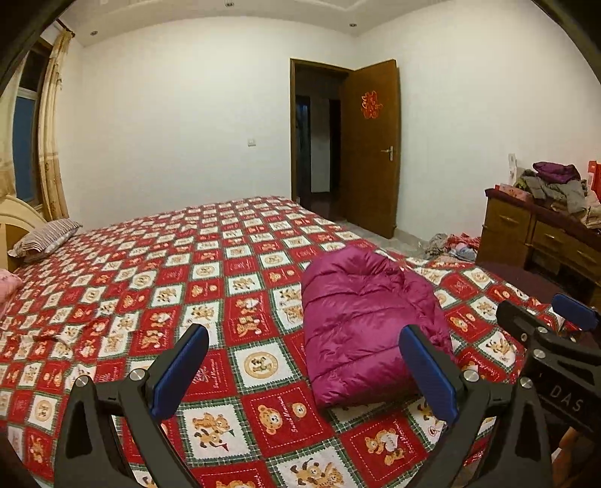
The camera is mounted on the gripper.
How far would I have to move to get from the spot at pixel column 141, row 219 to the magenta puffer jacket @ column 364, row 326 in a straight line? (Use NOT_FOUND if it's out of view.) 146.8 cm
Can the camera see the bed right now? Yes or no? yes
